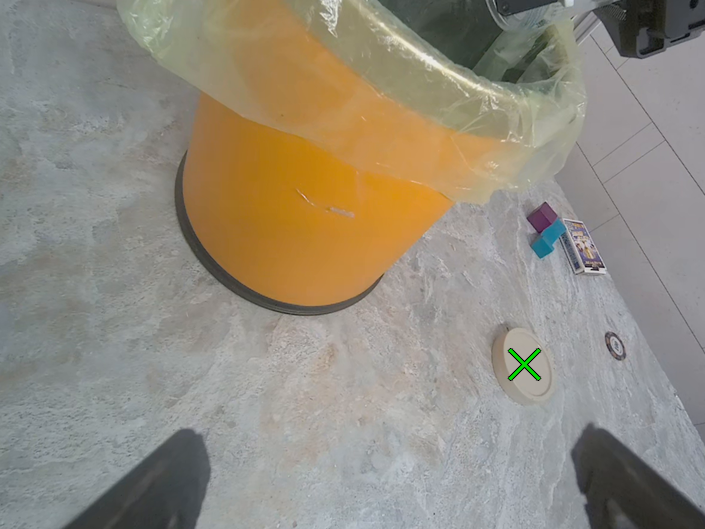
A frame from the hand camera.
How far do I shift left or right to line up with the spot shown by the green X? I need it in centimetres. Right 14.7 centimetres
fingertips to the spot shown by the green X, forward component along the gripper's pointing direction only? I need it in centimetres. 27.2 centimetres
